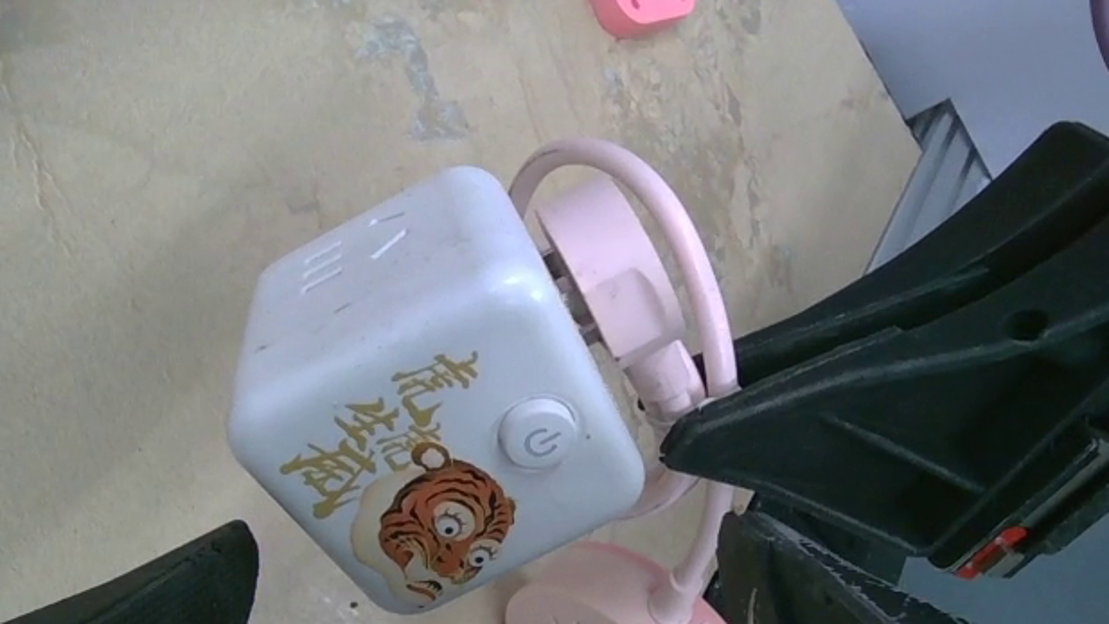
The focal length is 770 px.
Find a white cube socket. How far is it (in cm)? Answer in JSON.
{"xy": [430, 437], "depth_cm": 12.2}
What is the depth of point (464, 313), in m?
0.11
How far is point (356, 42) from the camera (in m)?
0.31
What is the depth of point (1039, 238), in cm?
17.6
